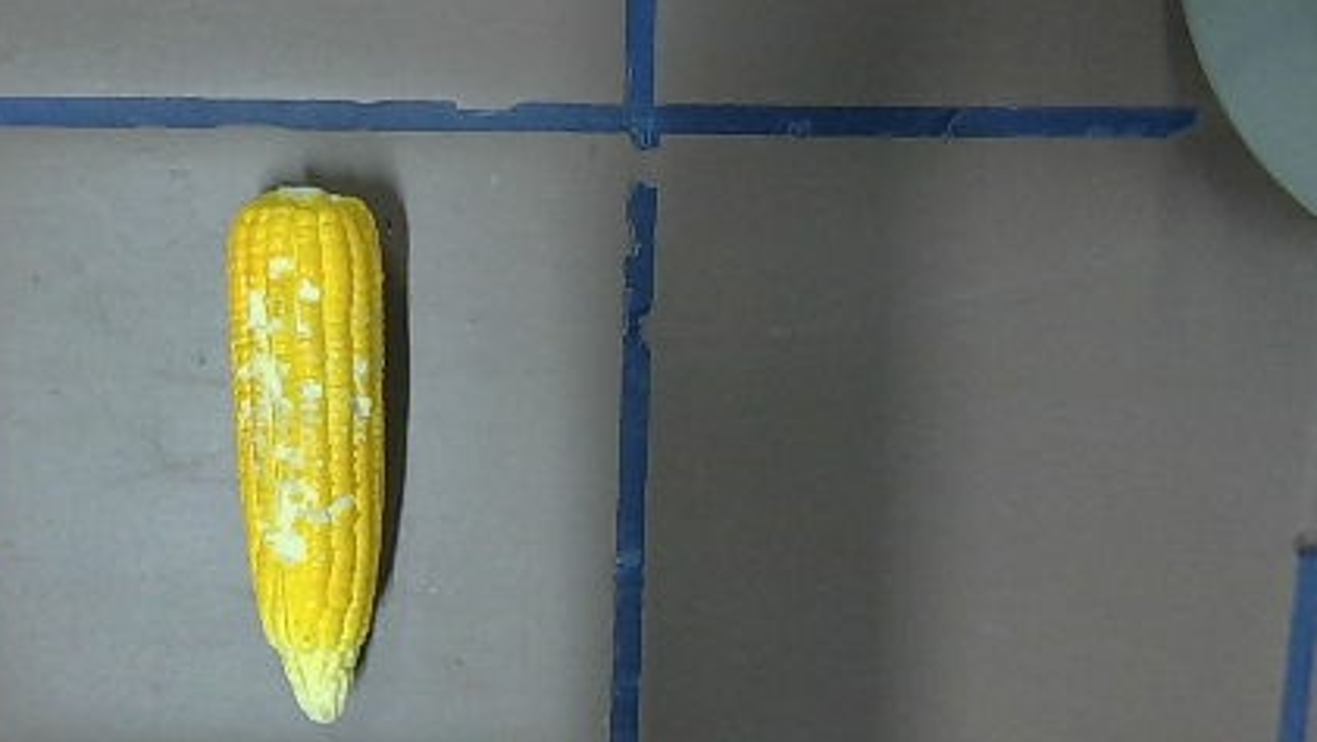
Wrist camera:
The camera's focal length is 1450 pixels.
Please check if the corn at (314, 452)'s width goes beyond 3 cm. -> Yes
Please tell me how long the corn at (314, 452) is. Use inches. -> Roughly 7 in at its longest.
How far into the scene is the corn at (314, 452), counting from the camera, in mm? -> It's 475 mm away.
